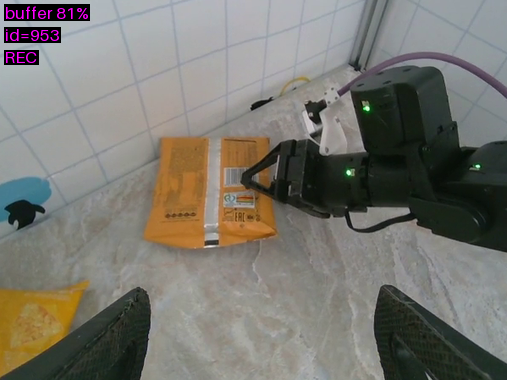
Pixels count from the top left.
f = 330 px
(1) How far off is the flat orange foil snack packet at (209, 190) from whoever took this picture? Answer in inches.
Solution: 16.4 in
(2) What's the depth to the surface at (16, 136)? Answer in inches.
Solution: 14.1 in
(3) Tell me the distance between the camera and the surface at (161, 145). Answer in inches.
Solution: 18.6 in
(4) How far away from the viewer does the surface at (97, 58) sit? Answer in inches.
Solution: 14.1 in
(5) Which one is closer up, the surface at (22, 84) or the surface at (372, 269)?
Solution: the surface at (22, 84)
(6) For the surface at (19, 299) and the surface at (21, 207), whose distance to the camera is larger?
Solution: the surface at (21, 207)
